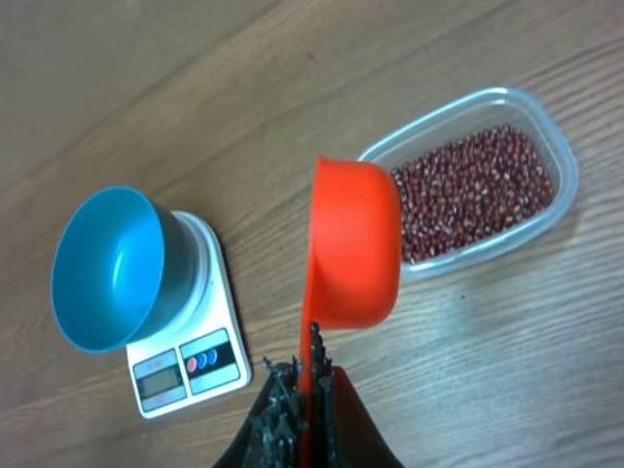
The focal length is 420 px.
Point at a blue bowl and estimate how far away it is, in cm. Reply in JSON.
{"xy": [125, 260], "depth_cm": 49.2}
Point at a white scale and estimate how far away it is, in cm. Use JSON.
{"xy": [189, 363], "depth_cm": 45.2}
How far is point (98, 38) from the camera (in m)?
0.52
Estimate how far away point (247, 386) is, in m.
0.44
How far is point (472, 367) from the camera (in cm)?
34.7
